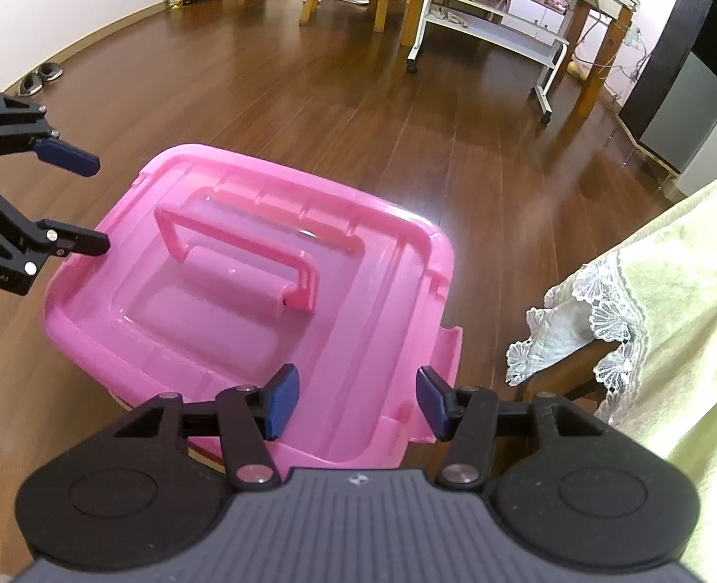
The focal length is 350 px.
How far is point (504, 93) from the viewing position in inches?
47.47

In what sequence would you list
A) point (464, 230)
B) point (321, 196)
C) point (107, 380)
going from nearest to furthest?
point (107, 380), point (321, 196), point (464, 230)

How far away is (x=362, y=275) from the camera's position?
20.5 centimetres

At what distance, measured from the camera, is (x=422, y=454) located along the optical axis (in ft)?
1.497

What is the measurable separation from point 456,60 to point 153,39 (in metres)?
1.517

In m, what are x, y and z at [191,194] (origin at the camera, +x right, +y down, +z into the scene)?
(-0.117, -0.068, 0.219)

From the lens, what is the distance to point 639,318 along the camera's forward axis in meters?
0.239

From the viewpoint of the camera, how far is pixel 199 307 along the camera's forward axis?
18.2cm

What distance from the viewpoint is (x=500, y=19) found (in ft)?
5.873

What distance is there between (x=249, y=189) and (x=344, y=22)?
1.824m

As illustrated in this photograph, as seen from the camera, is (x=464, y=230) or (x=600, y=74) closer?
(x=464, y=230)

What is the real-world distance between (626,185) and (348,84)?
111.6 cm

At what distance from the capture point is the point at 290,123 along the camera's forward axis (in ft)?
2.727

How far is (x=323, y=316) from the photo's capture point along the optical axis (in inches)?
7.53

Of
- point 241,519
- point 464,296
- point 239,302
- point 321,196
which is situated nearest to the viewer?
point 241,519

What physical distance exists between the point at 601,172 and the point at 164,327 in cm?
139.3

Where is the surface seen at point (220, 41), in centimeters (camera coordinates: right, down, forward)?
(-61.2, -110.9, 117.4)

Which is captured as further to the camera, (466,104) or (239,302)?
(466,104)

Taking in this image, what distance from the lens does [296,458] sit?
0.436 ft

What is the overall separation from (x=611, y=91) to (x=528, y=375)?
223.9cm

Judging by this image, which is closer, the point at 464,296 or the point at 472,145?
the point at 464,296

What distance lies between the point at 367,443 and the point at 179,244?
0.499ft

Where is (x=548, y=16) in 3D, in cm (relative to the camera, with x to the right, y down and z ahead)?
(136.2, -195.6, 163.5)
